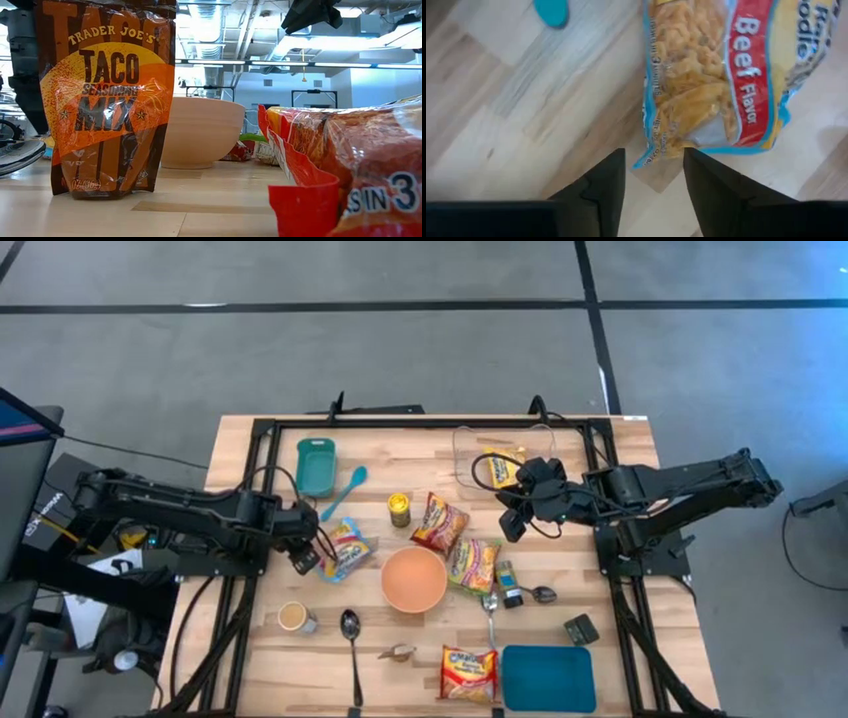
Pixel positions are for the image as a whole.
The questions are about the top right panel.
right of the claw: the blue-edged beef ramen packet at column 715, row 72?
yep
